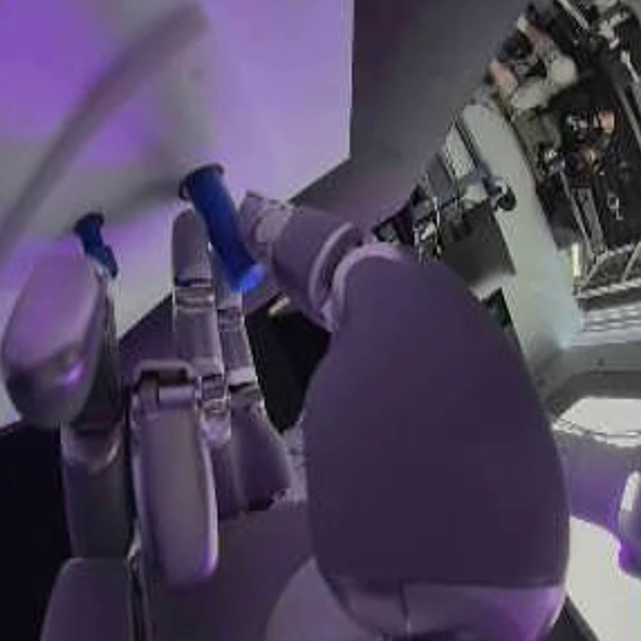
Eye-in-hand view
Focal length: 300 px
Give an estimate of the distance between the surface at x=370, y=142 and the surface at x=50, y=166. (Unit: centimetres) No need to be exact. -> 22 cm.
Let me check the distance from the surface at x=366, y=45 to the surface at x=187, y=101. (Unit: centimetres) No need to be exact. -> 9 cm.
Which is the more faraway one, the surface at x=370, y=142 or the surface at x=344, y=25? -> The surface at x=370, y=142.
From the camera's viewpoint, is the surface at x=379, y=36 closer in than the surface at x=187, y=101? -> No.
